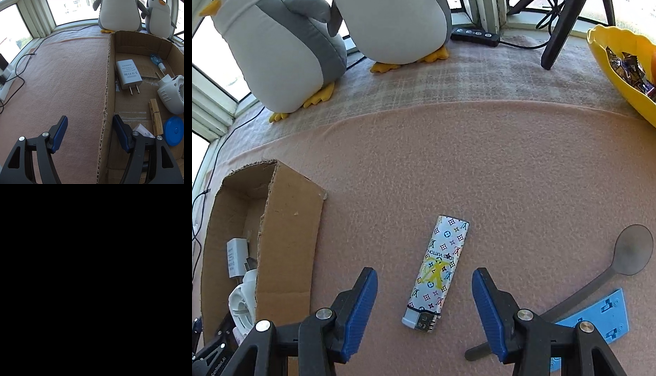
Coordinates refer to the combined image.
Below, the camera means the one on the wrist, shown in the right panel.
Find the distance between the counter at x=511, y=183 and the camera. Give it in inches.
6.1in from the camera.

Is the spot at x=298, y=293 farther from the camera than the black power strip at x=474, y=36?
no

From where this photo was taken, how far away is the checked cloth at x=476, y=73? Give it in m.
The camera is 0.217m from the checked cloth at x=476, y=73.

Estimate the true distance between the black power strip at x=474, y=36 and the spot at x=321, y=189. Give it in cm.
The distance is about 26.9cm.

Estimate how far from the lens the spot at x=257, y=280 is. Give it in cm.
Depth: 10.6cm.

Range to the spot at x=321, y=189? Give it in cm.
19.3cm from the camera.

